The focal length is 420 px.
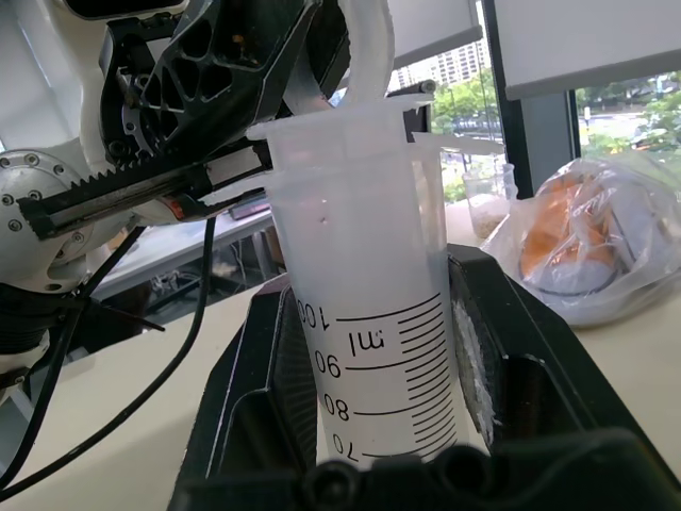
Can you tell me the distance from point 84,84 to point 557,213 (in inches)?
14.24

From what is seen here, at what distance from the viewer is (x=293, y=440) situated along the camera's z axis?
6.6cm

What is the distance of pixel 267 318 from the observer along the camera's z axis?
79 mm

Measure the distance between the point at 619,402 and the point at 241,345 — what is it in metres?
0.061

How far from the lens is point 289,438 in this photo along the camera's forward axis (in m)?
0.066

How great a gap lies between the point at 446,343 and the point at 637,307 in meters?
0.318

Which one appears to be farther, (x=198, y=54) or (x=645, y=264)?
(x=645, y=264)

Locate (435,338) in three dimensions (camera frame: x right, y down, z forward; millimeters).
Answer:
(20, 16, 82)

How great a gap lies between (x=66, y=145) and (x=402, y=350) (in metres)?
0.177

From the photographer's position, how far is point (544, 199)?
0.391 m

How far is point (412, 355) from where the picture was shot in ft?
0.261

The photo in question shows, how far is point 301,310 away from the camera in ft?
0.271

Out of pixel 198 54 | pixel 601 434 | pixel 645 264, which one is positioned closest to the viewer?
pixel 601 434

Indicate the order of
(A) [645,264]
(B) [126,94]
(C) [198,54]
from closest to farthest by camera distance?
1. (C) [198,54]
2. (B) [126,94]
3. (A) [645,264]

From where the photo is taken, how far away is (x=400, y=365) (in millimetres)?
79

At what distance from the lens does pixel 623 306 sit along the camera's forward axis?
309 mm

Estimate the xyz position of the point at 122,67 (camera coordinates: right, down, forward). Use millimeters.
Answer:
(-62, -55, 121)

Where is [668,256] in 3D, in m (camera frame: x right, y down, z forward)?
(0.249, 0.001, 0.309)

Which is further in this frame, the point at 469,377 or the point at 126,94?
the point at 126,94

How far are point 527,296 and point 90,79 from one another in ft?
0.440

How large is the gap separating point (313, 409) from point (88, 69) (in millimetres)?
121

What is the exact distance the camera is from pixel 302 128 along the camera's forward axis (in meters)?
0.072

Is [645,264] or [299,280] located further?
[645,264]
